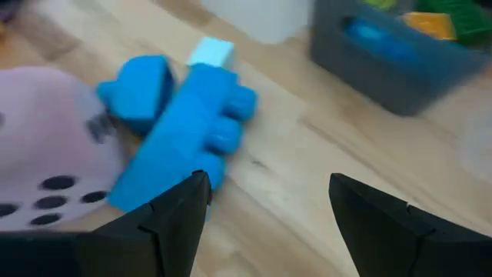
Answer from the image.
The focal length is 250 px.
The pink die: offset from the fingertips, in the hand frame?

left by 12 cm, up by 0 cm, forward by 2 cm

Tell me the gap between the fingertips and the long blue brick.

9 cm

